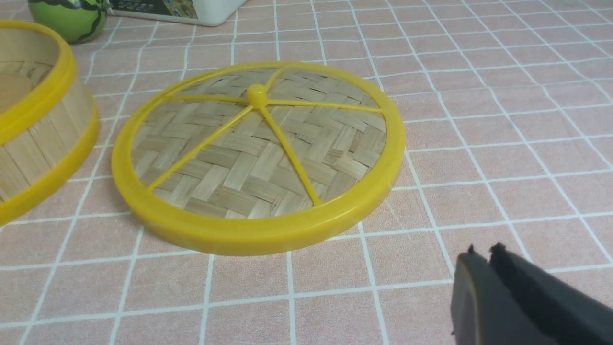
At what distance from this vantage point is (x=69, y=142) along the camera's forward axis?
0.328 meters

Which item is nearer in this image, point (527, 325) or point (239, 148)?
point (527, 325)

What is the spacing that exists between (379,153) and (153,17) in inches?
15.02

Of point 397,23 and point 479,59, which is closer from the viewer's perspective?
point 479,59

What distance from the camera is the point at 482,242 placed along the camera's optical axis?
0.270 meters

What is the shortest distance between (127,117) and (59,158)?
3.23 inches

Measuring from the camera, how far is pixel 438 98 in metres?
0.390

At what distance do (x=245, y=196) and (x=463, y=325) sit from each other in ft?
0.672

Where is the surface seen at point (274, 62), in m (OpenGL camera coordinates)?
(-0.040, 0.113, -0.416)

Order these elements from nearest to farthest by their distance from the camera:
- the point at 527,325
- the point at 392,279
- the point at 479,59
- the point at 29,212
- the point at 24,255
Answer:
the point at 527,325, the point at 392,279, the point at 24,255, the point at 29,212, the point at 479,59

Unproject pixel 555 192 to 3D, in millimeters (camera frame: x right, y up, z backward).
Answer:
(165, -8, -300)

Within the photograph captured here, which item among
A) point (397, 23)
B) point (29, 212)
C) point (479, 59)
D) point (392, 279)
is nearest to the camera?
point (392, 279)

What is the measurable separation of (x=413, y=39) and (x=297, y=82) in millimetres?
181

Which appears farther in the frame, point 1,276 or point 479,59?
point 479,59

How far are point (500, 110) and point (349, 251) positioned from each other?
0.201 m

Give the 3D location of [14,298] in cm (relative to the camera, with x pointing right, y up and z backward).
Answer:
(-17.6, -6.9, -25.4)

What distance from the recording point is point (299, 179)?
11.14 inches

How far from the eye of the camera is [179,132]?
12.68 inches

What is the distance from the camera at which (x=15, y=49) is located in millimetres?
406

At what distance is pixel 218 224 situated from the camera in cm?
26.5

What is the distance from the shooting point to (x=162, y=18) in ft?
1.754

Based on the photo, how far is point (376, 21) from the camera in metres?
0.515

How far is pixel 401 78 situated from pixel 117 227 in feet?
0.923
